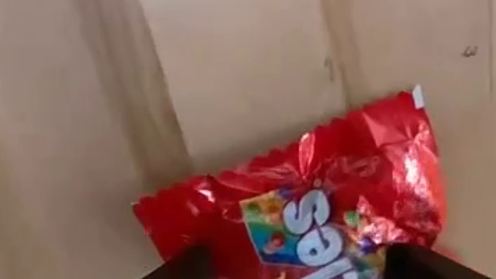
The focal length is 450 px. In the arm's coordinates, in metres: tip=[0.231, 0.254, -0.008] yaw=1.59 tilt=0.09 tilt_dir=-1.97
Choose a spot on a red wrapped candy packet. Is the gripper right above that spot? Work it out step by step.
Red wrapped candy packet: pixel (301, 268)
Where the gripper would land: (311, 260)
Gap right in the image ≈ -0.002 m
Gap up in the image ≈ 0.001 m
Image right, in the arm's axes = (cos(yaw), sin(yaw)) = (cos(1.59), sin(1.59)) = (-0.019, 1.000)
Image up, in the arm's axes = (-sin(yaw), cos(yaw)) = (-1.000, -0.019)
Move = gap right × image right + gap up × image up = -0.002 × (-0.019, 1.000) + 0.001 × (-1.000, -0.019) = (-0.001, -0.002) m
New position = tip + move = (0.231, 0.254) + (-0.001, -0.002) = (0.230, 0.252) m
Length of the move = √((-0.001)² + (-0.002)²) = 0.002 m
Lined up (within 0.02 m)? 0.002 < 0.02, so yes
